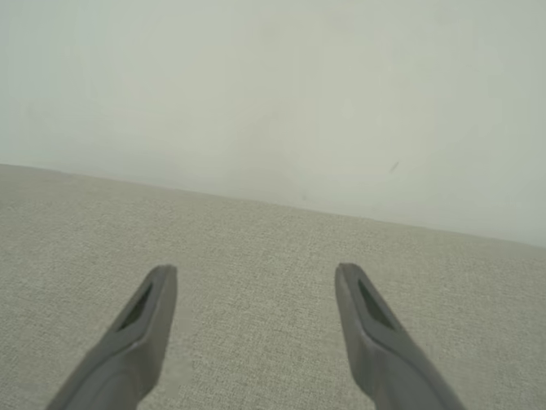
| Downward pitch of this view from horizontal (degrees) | 31 |
